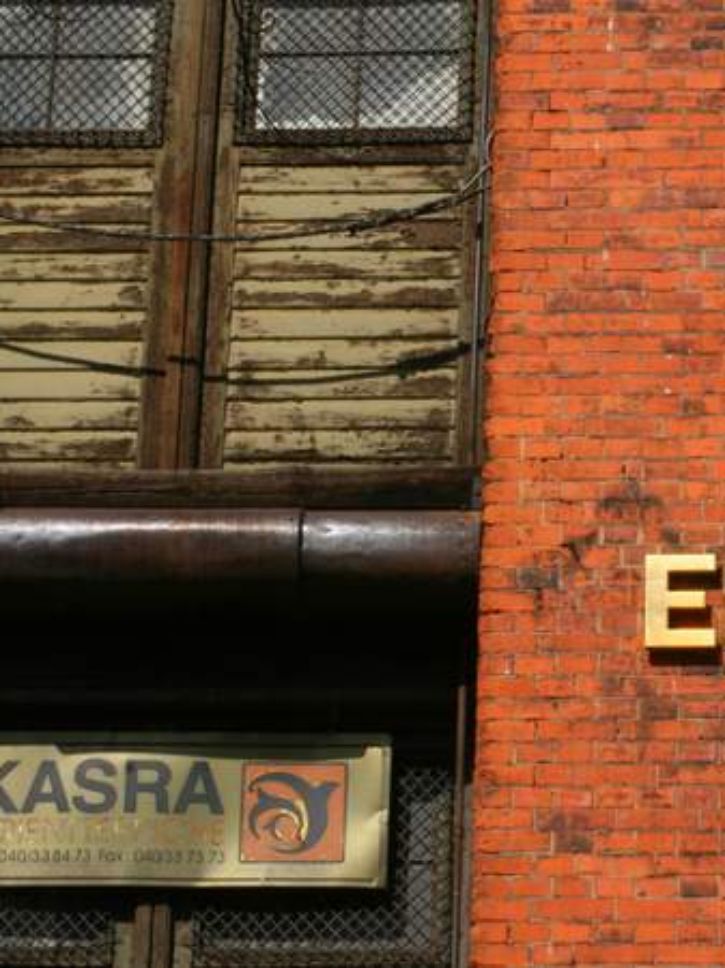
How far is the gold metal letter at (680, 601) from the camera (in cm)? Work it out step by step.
Opposite edges: (680, 553), (680, 650)
Real size ~ 35.9 cm
Size in pixels = 650 - 553 = 97 px
Focal length ~ 2400 px
Depth = focal length * real size / size in pixels = 2400 * 35.9 / 97 = 888.2 cm
